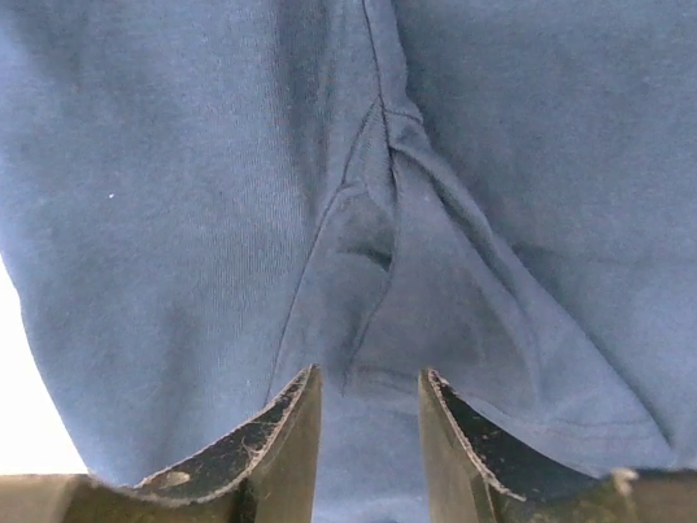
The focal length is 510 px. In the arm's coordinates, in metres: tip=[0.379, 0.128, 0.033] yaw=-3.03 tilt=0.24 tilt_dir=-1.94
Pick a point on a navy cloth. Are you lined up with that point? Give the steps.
Navy cloth: pixel (526, 197)
Going straight down, the gripper lands at: (361, 337)
Error right in the image ≈ 0.047 m
Error up in the image ≈ 0.046 m
Image right, in the arm's axes = (cos(yaw), sin(yaw)) = (cos(-3.03), sin(-3.03)) = (-0.994, -0.111)
Image up, in the arm's axes = (-sin(yaw), cos(yaw)) = (0.111, -0.994)
Move = error right * image right + error up * image up = 0.047 * (-0.994, -0.111) + 0.046 * (0.111, -0.994) = (-0.042, -0.051) m
Goal = tip + move = (0.379, 0.128) + (-0.042, -0.051) = (0.337, 0.077) m
Distance to move = sqrt((-0.042)^2 + (-0.051)^2) = 0.066 m
Lined up (within 0.02 m)? 0.066 >= 0.02, so no
